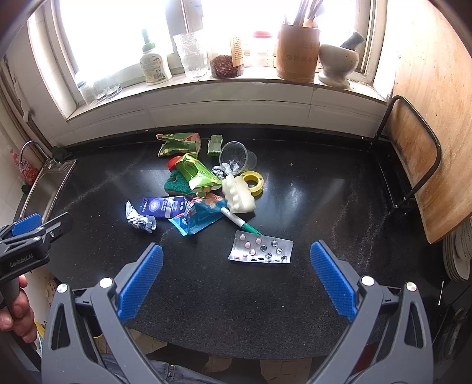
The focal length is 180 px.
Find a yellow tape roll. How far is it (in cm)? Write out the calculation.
Pixel: (254, 178)
Edge pixels: (248, 171), (261, 193)
Span in pixels = sqrt((261 - 248)^2 + (193 - 171)^2) = 26 px
Real span: about 5.8 cm
Distance = focal length * real span / span in pixels = 180 * 5.8 / 26 = 40.2 cm
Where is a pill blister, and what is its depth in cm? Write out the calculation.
Pixel: (261, 250)
Edge pixels: (259, 263), (264, 235)
Span in pixels = sqrt((264 - 259)^2 + (263 - 235)^2) = 28 px
Real span: about 5.3 cm
Distance = focal length * real span / span in pixels = 180 * 5.3 / 28 = 34.1 cm
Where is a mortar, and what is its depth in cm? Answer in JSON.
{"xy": [339, 63], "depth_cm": 28.0}
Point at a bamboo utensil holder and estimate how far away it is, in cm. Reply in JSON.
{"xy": [298, 53], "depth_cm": 27.7}
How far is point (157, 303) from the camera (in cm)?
27.8
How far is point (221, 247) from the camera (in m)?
0.34
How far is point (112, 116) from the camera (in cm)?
46.0
